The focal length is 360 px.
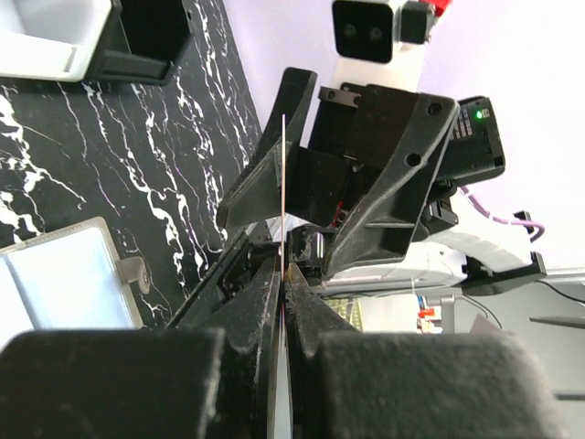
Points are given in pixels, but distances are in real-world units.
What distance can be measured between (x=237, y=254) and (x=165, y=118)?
0.223m

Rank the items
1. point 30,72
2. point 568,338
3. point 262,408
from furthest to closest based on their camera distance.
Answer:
1. point 568,338
2. point 30,72
3. point 262,408

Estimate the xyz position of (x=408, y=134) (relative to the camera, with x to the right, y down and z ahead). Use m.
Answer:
(0.069, -0.049, 0.201)

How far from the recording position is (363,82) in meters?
0.237

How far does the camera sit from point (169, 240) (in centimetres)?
40.9

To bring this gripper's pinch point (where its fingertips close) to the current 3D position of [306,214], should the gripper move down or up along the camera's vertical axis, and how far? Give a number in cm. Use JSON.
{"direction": "up", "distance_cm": 2.4}

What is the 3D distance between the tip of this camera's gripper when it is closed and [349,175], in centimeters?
11.1

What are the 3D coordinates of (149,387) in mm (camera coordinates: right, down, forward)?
(-12, 14, 31)

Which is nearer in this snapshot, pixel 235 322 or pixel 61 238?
pixel 235 322

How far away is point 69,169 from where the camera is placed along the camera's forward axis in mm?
298

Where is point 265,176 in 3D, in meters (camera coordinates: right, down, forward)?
(-0.012, -0.027, 0.214)

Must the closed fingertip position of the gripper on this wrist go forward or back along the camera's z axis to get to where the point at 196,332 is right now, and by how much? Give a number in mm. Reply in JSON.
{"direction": "back", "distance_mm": 115}

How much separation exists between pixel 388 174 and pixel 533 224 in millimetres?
404

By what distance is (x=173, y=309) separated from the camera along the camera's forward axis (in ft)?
1.305

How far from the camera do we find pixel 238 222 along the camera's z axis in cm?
20.4

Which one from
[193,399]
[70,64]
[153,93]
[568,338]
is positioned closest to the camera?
[193,399]

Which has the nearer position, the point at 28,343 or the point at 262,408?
the point at 28,343

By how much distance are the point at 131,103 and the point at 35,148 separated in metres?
0.130

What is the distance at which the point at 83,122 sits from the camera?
1.043 ft

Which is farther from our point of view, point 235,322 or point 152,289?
point 152,289

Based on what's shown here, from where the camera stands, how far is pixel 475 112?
10.48 inches

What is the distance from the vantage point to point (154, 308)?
1.217 ft

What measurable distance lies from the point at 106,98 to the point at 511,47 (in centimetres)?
61.6

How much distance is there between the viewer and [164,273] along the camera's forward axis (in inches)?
15.46

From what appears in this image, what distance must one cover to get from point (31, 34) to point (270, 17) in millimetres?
480

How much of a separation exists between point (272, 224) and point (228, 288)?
0.206m

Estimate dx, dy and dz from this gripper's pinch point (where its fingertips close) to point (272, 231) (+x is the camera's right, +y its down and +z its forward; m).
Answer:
(-0.023, 0.000, 0.533)
